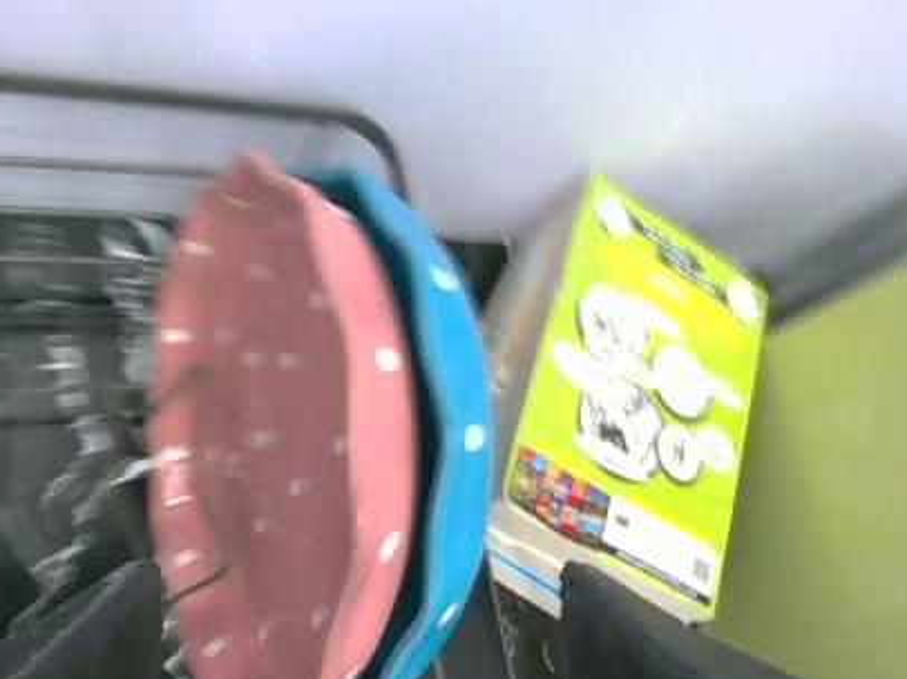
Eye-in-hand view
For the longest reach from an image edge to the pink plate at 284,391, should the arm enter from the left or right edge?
right
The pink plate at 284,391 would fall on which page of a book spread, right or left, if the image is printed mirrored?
right
